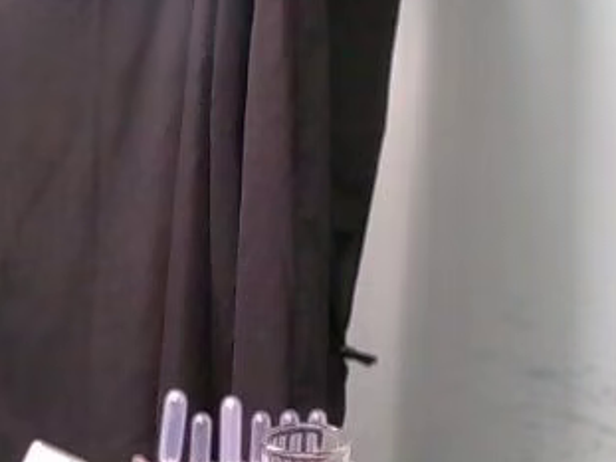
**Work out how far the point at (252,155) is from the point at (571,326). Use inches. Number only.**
17.1

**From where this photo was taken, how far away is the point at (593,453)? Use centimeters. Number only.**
91.2

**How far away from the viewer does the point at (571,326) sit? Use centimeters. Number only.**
95.8

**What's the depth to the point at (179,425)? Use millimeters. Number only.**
523

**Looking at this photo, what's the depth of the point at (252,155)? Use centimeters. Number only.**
92.3

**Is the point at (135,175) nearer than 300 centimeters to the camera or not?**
Yes.

